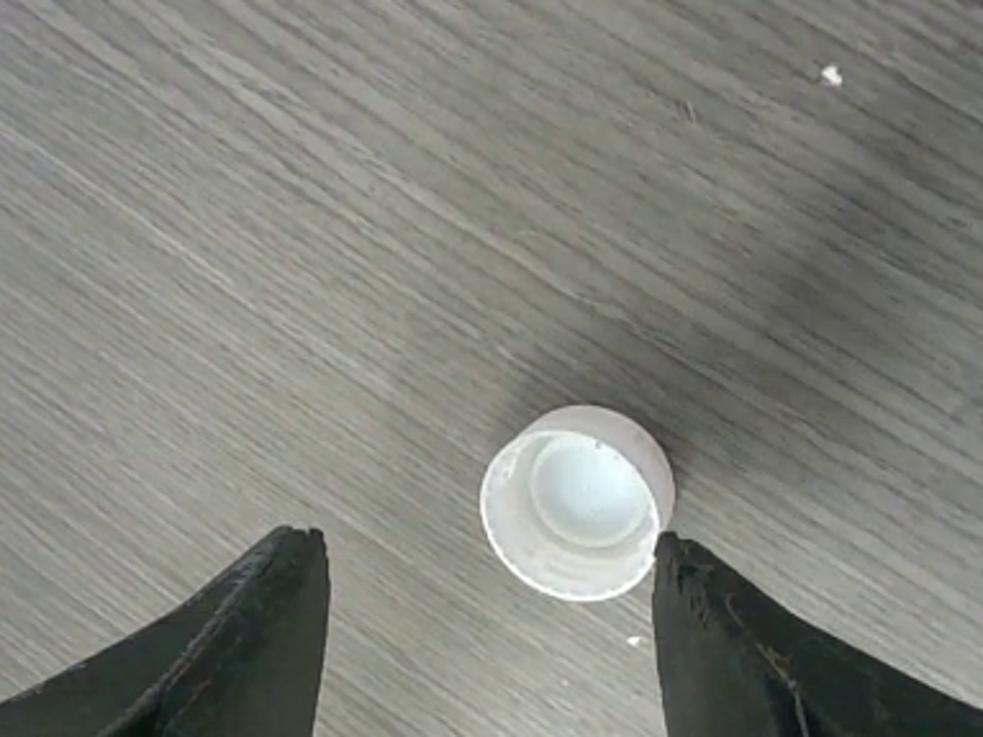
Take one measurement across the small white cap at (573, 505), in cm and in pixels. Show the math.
Physical size ≈ 3.2 cm
Opposite edges: (541, 592), (609, 412)
Size in pixels = √((609 - 541)² + (592 - 412)²) = 192 px
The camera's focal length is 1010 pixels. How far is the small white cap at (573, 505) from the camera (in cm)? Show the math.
Depth = focal length × physical size / size in pixels = 1010 × 3.2 / 192 = 16.8 cm
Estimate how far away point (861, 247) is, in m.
0.147
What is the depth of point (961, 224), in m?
0.141
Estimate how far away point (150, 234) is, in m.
0.192
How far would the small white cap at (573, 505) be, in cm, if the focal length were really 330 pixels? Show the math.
Depth = focal length × physical size / size in pixels = 330 × 3.2 / 192 = 5.5 cm
